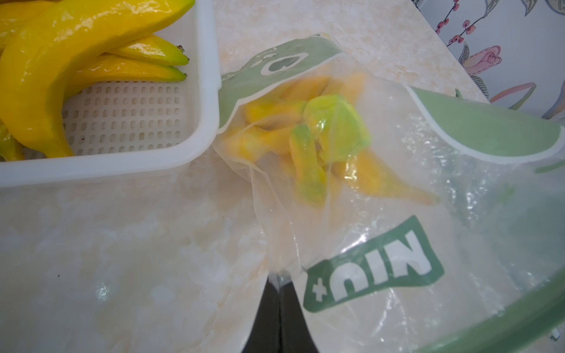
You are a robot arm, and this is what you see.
Measured from the camera, the basket at x=107, y=165 is 12 centimeters away.
Measured in 3D, the distance from the spot at x=50, y=169 to the basket at x=107, y=165 is 3 centimeters.
Out of the spot at x=50, y=169 and the spot at x=223, y=276, the one further from the camera is the spot at x=223, y=276.
The spot at x=206, y=143 appears at a camera distance of 14 centimeters.
